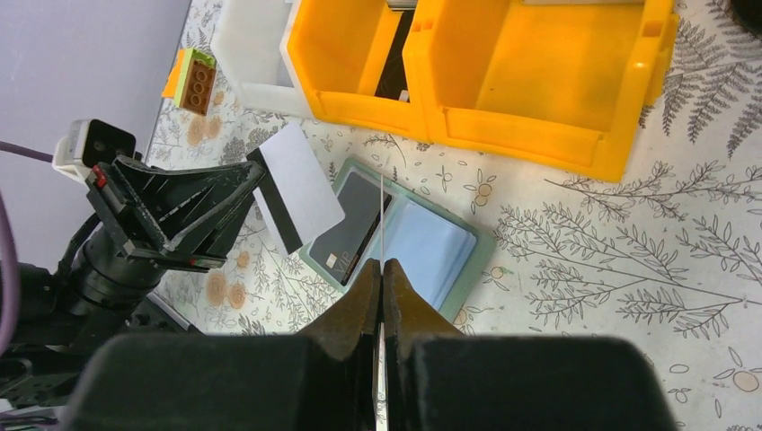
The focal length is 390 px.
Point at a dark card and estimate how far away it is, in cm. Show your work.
Pixel: (337, 249)
Opposite edges: (325, 269), (372, 183)
Size in pixels = √((372 − 325)² + (269 − 183)²) = 98 px
True size ≈ 8.5 cm
Depth = focal length × true size ÷ size in pixels = 390 × 8.5 ÷ 98 = 33.8 cm
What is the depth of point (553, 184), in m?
0.25
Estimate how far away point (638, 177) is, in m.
0.22
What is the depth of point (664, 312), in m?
0.21
